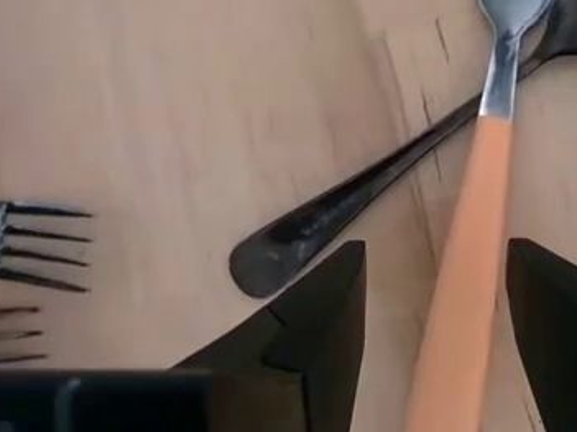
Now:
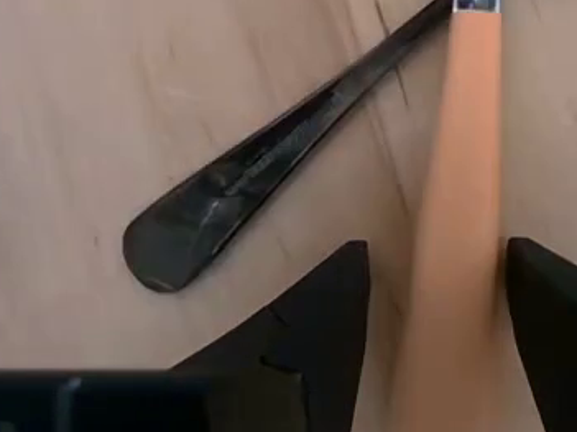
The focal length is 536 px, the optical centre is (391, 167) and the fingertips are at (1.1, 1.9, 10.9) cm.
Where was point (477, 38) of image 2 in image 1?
[494, 136]
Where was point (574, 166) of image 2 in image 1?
[557, 230]
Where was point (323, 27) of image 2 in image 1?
[381, 113]
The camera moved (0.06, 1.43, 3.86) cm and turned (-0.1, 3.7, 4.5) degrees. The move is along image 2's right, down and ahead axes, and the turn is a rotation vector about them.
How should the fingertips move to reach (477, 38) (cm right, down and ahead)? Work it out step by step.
Same point in image 1: (494, 136)
Lens distortion: small
With the camera's turn undone = (494, 136) rotated by (0.1, -3.7, -4.5) degrees = (456, 129)
Parallax in y = 129 − 38 = 91 px
Pixels from centre = 129 − 167 = -38 px
Depth = (focal length × move down − pixels from centre × move ahead) / parallax = (536 × 1.43 − (-38) × 3.86) / 91 = (766.48 − (-146.68)) / 91 = 913.16 / 91 = 10.0 cm
Right of the camera = (x − centre x) × depth / focal length = (477 − 391) × 10.0 / 536 = 1.6 cm
Down from the camera = (y − centre y) × depth / focal length = (38 − 167) × 10.0 / 536 = -2.4 cm
From the fingertips = (right, down, depth) − fingertips = (1.6, -2.4, 10.0) − (1.1, 1.9, 10.9) = (0.5, -4.3, -0.9) cm
Between the fingers? no
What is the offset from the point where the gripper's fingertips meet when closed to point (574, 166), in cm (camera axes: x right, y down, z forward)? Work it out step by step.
Same point in image 1: (557, 230)
Lens distortion: small
With the camera's turn undone = (557, 230) rotated by (0.1, -3.7, -4.5) degrees = (524, 216)
Parallax in x = 524 − 574 = -50 px
Pixels from centre = 524 − 391 = 133 px
Depth = (focal length × move right − pixels from centre × move ahead) / parallax = (536 × 0.06 − 133 × 3.86) / (-50) = (32.16 − 513.38) / (-50) = -481.22 / (-50) = 9.6 cm
Right of the camera = (x − centre x) × depth / focal length = (574 − 391) × 9.6 / 536 = 3.3 cm
Down from the camera = (y − centre y) × depth / focal length = (166 − 167) × 9.6 / 536 = 0.0 cm
From the fingertips = (right, down, depth) − fingertips = (3.3, 0.0, 9.6) − (1.1, 1.9, 10.9) = (2.2, -1.9, -1.3) cm
Between the fingers? no
